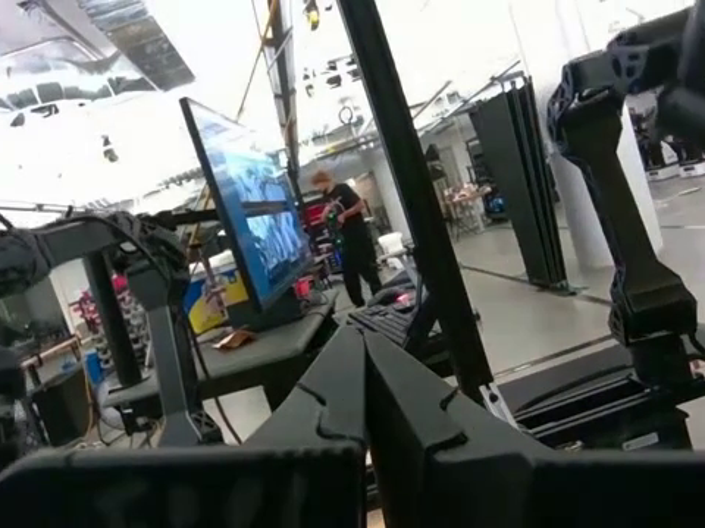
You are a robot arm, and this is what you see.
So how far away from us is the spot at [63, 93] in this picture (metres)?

3.351

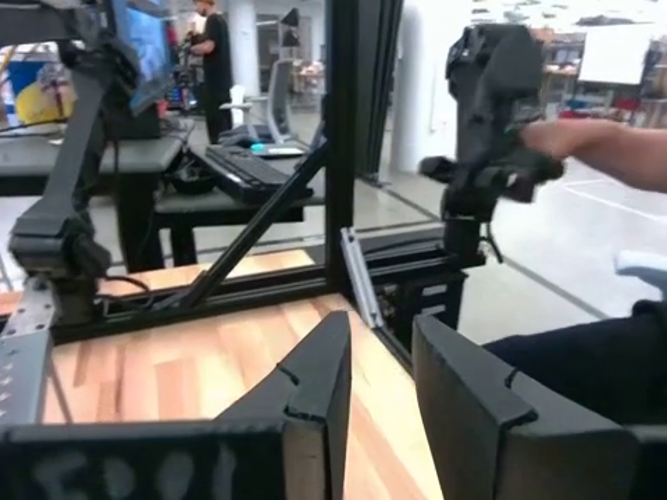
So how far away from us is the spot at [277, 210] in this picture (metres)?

0.629

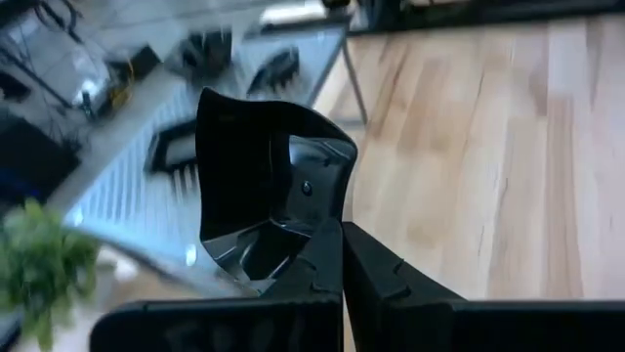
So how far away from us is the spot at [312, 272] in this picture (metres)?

0.068

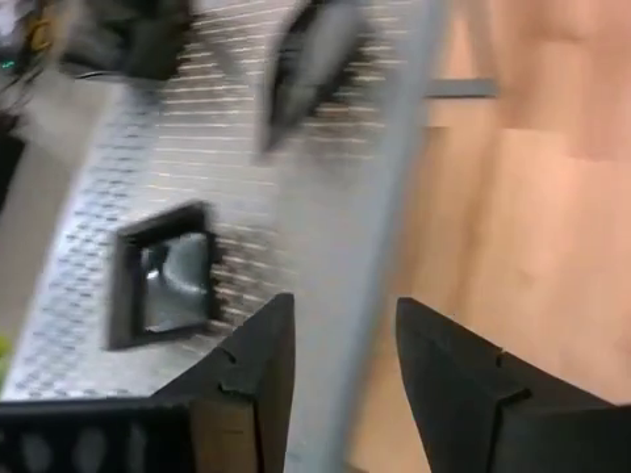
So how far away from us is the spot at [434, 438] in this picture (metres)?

0.081

